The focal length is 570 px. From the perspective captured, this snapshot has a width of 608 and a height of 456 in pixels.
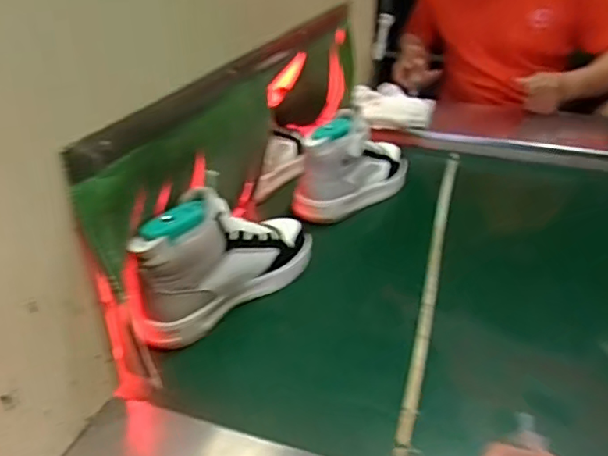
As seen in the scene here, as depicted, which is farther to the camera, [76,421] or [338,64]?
[338,64]

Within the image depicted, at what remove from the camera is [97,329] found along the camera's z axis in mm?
486

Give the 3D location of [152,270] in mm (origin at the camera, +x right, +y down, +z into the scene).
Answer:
(-150, 42, 565)

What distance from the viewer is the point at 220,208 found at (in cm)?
60.6

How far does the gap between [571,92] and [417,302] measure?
755mm

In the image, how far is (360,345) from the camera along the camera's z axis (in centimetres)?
62.8

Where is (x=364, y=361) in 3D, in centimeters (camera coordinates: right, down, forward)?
(6.5, 14.2, 60.7)

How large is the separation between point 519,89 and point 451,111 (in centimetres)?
27.1

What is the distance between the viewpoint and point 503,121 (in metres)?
1.340

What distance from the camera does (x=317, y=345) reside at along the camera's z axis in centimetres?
63.7

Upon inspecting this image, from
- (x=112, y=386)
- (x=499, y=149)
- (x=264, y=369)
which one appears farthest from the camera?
(x=499, y=149)

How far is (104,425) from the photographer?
49.2cm

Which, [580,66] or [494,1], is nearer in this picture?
[580,66]

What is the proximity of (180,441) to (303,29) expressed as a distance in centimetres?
59.9

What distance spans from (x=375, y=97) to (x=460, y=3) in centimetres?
44.4

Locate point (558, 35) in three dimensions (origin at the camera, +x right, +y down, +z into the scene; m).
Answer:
(0.567, -0.429, 1.271)

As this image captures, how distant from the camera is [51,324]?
1.393 ft

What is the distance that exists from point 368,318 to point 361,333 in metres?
0.028

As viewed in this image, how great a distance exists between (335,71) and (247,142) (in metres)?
0.382

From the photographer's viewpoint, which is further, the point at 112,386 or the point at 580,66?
the point at 580,66

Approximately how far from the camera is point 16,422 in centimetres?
41.0

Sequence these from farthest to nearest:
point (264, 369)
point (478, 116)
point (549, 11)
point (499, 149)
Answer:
point (478, 116)
point (549, 11)
point (499, 149)
point (264, 369)

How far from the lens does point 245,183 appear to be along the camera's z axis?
77.4 centimetres
